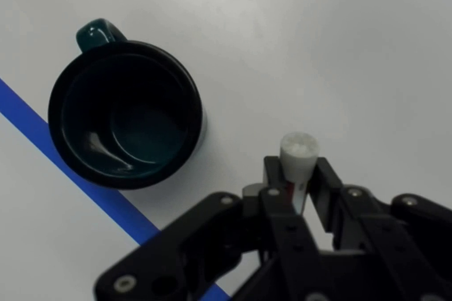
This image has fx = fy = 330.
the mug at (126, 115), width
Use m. Just about 0.104 metres.
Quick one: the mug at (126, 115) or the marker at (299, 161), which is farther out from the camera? The mug, by depth.
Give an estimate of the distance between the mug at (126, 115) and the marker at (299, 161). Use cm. The distance is about 19.9 centimetres.
